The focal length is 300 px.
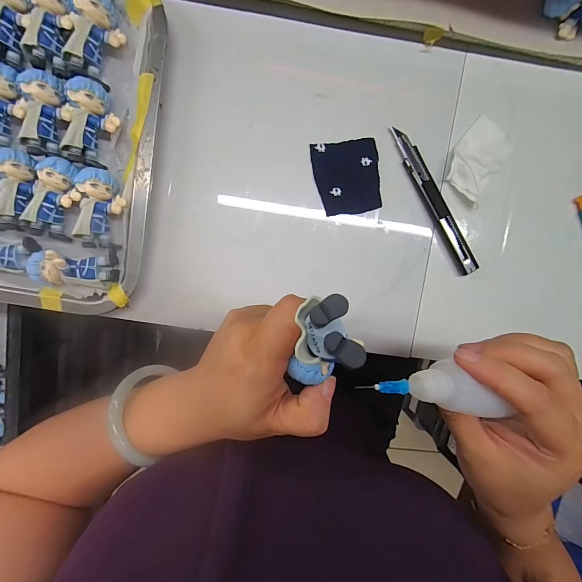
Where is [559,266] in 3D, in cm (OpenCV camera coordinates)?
(25.4, -2.3, 28.8)

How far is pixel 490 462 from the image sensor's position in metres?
0.169

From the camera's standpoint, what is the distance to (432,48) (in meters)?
0.258

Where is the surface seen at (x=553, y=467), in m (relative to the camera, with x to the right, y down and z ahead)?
(0.130, 0.087, 0.150)

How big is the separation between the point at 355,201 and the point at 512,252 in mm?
158

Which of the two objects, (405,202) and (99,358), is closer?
(405,202)

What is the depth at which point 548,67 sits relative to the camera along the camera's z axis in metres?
0.265

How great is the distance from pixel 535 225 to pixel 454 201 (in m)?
0.079

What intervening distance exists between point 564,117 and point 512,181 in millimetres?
67

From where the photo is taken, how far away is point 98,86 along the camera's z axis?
22.9cm

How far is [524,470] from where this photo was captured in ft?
0.525

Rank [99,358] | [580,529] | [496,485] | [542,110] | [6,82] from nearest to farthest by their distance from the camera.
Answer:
[496,485], [6,82], [542,110], [99,358], [580,529]

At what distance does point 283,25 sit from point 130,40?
0.120 metres

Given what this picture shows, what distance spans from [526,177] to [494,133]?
52 millimetres

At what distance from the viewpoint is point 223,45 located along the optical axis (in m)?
0.241

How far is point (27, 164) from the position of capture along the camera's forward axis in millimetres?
234

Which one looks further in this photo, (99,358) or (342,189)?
(99,358)

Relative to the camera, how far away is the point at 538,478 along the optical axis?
0.514ft

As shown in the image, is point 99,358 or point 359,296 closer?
point 359,296

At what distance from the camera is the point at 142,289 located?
271 mm

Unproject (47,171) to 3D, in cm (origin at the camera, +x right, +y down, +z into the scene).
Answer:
(-18.2, -9.0, 22.8)

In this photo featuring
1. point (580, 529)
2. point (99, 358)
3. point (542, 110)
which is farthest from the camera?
point (580, 529)

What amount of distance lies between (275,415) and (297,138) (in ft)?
0.733
